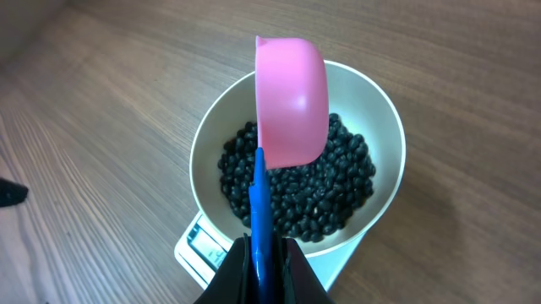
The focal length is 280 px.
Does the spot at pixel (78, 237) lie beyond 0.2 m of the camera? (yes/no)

yes

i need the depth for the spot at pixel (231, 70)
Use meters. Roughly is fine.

0.40

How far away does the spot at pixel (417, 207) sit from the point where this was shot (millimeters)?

259

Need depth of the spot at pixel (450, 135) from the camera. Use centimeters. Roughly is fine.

28

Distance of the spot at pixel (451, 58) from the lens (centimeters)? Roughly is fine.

31

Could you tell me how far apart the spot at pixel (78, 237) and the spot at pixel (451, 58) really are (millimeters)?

517

